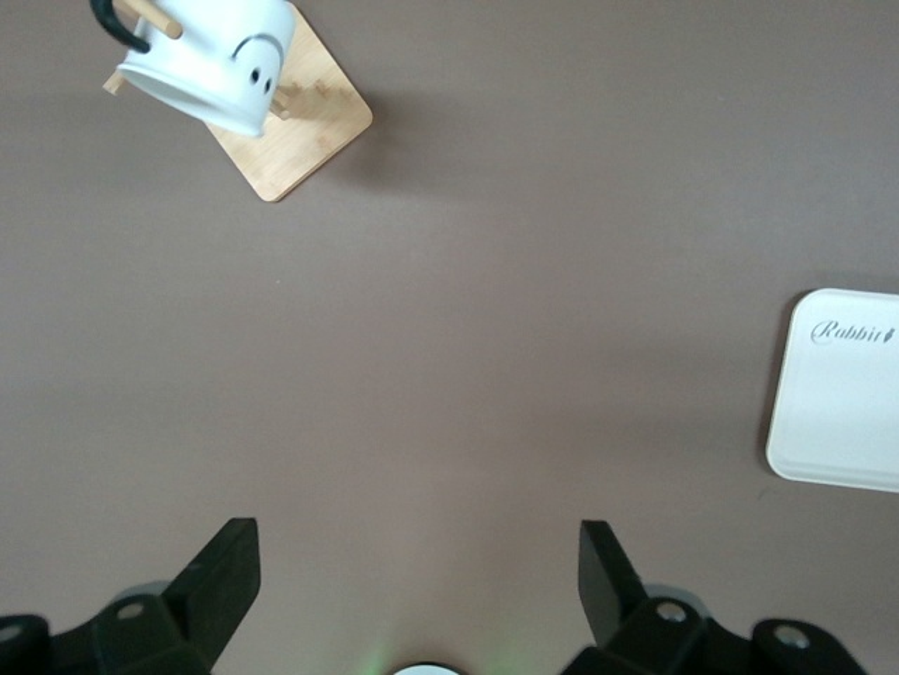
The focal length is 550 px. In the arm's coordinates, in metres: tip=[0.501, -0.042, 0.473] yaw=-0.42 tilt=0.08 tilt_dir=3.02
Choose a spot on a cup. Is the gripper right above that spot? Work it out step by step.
Cup: pixel (217, 73)
Where the gripper would land: (477, 350)
Error right in the image ~ -0.150 m
Error up in the image ~ 0.215 m
Image right, in the arm's axes = (cos(yaw), sin(yaw)) = (cos(-0.42), sin(-0.42)) = (0.913, -0.408)
Image up, in the arm's axes = (-sin(yaw), cos(yaw)) = (0.408, 0.913)
Move = error right * image right + error up * image up = -0.150 * (0.913, -0.408) + 0.215 * (0.408, 0.913) = (-0.049, 0.257) m
Target = tip + move = (0.501, -0.042) + (-0.049, 0.257) = (0.452, 0.215) m
Length of the move = sqrt((-0.049)**2 + 0.257**2) = 0.262 m
Lined up (within 0.02 m)? 0.262 >= 0.02, so no
